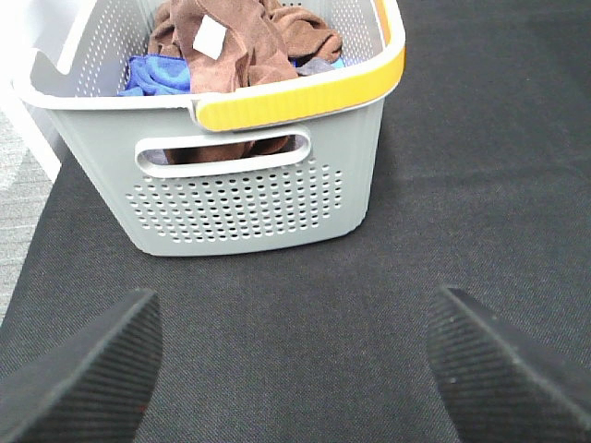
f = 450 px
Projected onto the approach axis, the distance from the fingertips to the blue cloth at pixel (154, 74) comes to 40 centimetres.
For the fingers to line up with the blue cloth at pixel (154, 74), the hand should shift 14 centimetres to the left.
